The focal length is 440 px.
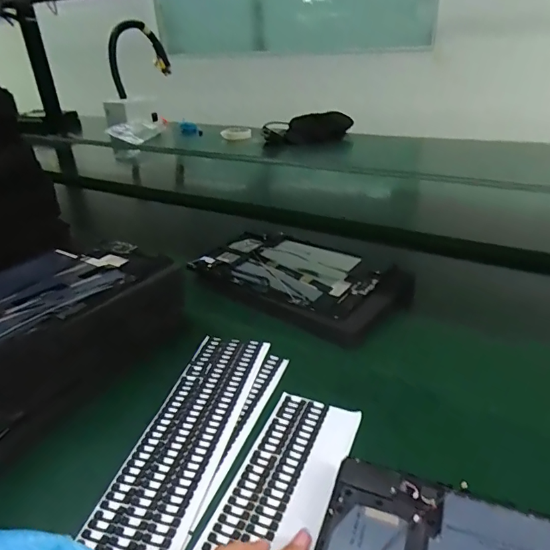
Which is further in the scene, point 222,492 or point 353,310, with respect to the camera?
point 353,310

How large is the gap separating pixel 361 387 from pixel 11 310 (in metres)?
0.318

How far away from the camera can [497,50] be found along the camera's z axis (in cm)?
212.0

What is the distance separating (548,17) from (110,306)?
7.333 feet

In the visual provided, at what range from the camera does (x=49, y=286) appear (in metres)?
0.421

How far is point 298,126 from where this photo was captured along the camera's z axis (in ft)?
4.321

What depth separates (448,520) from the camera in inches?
10.50

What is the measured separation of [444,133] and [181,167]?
5.291 ft

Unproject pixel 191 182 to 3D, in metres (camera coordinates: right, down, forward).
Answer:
(-0.359, -0.400, 1.905)

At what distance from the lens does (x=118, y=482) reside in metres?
0.325

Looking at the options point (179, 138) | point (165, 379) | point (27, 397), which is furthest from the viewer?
point (179, 138)

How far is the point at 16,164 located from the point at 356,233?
689 millimetres

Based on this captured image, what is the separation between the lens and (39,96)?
62.47 inches

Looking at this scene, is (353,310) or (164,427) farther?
(353,310)

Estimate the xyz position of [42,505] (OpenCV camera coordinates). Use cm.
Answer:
(-20.0, 19.8, 38.0)

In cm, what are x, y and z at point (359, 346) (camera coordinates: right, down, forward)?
(8.8, 7.4, 45.7)

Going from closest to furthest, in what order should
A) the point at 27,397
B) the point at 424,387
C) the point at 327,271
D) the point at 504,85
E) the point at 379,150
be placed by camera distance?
the point at 27,397, the point at 424,387, the point at 327,271, the point at 379,150, the point at 504,85

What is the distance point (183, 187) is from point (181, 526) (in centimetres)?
173.5

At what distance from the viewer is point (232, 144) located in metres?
1.429

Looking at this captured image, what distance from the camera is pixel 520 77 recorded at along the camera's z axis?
6.683 feet

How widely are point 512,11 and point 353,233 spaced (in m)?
1.760

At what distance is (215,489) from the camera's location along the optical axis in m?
0.322

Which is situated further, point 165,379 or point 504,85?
point 504,85
